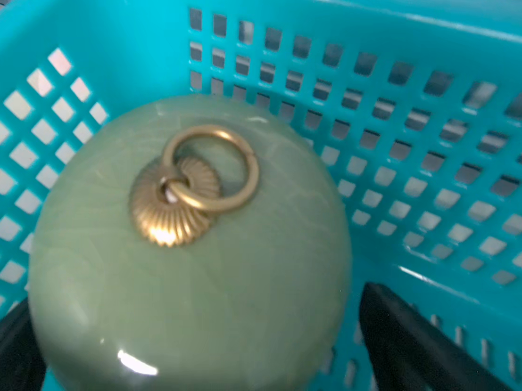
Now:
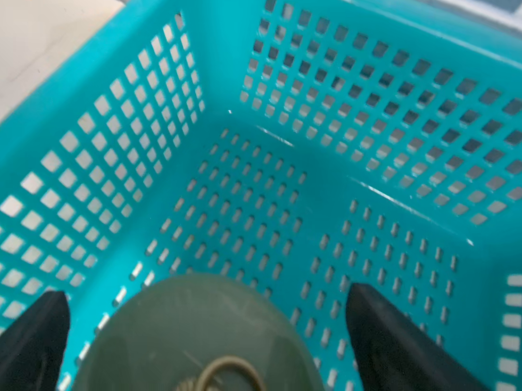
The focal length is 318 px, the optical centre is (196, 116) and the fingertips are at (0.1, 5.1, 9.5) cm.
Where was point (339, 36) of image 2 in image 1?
[300, 51]
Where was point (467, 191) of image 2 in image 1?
out of view
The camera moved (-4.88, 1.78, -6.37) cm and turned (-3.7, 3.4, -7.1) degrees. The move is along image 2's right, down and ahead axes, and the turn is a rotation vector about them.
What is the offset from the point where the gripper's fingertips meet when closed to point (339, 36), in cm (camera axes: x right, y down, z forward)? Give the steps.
Match in image 1: (300, 51)
Lens distortion: small
Without the rotation = (300, 51) rotated by (3.7, -3.4, 7.1) degrees = (289, 43)
Parallax in x = 289 - 339 = -50 px
Pixels from centre = 289 - 196 = 93 px
Depth = (focal length × move right - pixels from centre × move ahead) / parallax = (318 × (-4.88) - 93 × (-6.37)) / (-50) = (-1551.84 - (-592.41)) / (-50) = -959.43 / (-50) = 19.2 cm
Right of the camera ≈ 8.6 cm
Down from the camera ≈ -4.5 cm
From the fingertips = (right, down, depth) - fingertips = (8.6, -4.5, 19.2) - (0.1, 5.1, 9.5) = (8.5, -9.6, 9.7) cm
If I closed now, would that point be between the fingertips? no
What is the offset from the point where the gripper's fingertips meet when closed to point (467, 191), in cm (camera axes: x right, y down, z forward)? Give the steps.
Match in image 1: out of view, so can't triangulate
Estimated depth ≈ 19.2 cm
Right of the camera ≈ 16.4 cm
Down from the camera ≈ 4.2 cm
From the fingertips = (right, down, depth) - fingertips = (16.4, 4.2, 19.2) - (0.1, 5.1, 9.5) = (16.3, -0.9, 9.7) cm
If I closed now, would that point be between the fingertips? no
